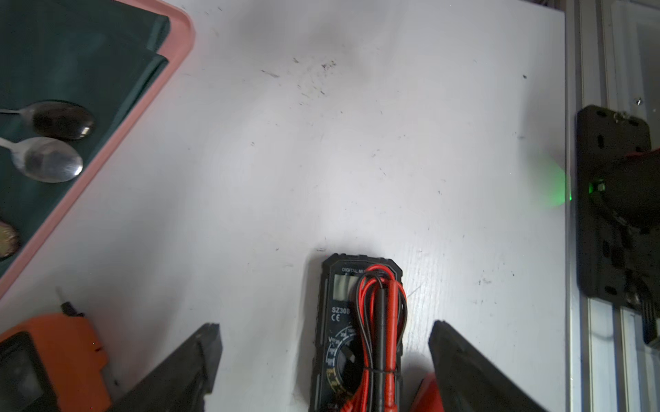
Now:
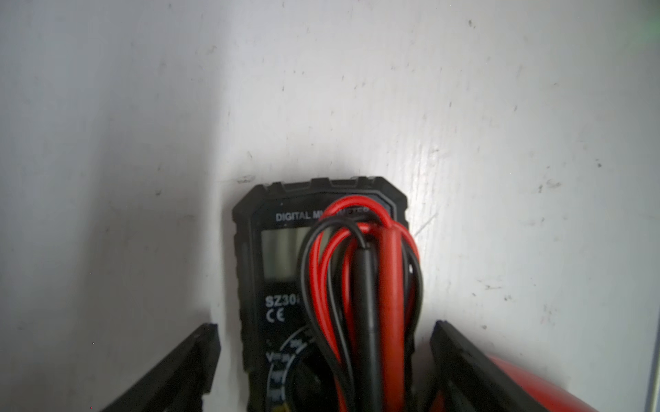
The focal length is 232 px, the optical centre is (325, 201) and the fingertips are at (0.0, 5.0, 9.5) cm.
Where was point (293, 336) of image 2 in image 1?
[342, 330]
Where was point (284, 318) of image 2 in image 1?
[339, 319]
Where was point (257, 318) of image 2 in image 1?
[327, 317]
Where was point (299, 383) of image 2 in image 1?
[341, 359]
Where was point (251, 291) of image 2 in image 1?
[326, 302]
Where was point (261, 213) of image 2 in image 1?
[336, 266]
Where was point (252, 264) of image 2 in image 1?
[329, 289]
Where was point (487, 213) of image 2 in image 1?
[449, 291]
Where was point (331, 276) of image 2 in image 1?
[365, 300]
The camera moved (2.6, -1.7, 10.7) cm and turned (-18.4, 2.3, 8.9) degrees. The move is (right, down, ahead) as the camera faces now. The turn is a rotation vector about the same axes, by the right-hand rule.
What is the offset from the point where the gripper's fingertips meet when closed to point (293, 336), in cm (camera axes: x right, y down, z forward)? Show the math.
Match in image 1: (342, 330)
Lens distortion: small
Corrected for the turn = (342, 330) rotated by (18.4, -2.3, -8.9) degrees = (343, 242)
Shift in y = 242 - 336 = -94 px
Pixels from centre = 242 - 201 = 41 px
Depth = (focal length * move down - pixels from centre * move ahead) / shift = (232 * (-1.7) - 41 * 10.7) / (-94) = (-394.4 - 438.7) / (-94) = -833.1 / (-94) = 8.9 cm
Right of the camera: about -1.2 cm
Down from the camera: about 4.8 cm
Offset = (right, down, depth) - fingertips = (-1.2, 4.8, 8.9) - (0.0, 5.0, 9.5) = (-1.2, -0.2, -0.6) cm
Between the fingers? yes
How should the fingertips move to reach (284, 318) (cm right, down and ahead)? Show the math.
Match in image 1: (339, 319)
Lens distortion: small
Corrected for the turn = (339, 319) rotated by (18.4, -2.3, -8.9) degrees = (340, 234)
Shift in y = 234 - 318 = -84 px
Pixels from centre = 234 - 201 = 33 px
Depth = (focal length * move down - pixels from centre * move ahead) / shift = (232 * (-1.7) - 33 * 10.7) / (-84) = (-394.4 - 353.1) / (-84) = -747.5 / (-84) = 8.9 cm
Right of the camera: about -1.6 cm
Down from the camera: about 4.2 cm
Offset = (right, down, depth) - fingertips = (-1.6, 4.2, 8.9) - (0.0, 5.0, 9.5) = (-1.6, -0.8, -0.6) cm
Between the fingers? maybe
